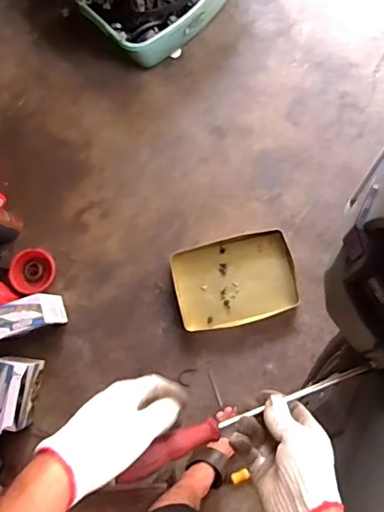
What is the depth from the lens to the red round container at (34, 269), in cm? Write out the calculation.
Opposite edges: (7, 272), (56, 272)
Real size parallel to the image plane: about 13.0 cm
Apparent size = 56 - 7 = 49 px
Focal length: about 490 px
Distance from the camera = focal length * real size / apparent size = 490 * 13.0 / 49 = 130.0 cm
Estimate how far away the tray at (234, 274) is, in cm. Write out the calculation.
Opposite edges: (174, 295), (294, 265)
Real size parallel to the image plane: about 32.4 cm
Apparent size = sqrt((294 - 174)^2 + (295 - 265)^2) = 124 px
Distance from the camera = focal length * real size / apparent size = 490 * 32.4 / 124 = 128.0 cm
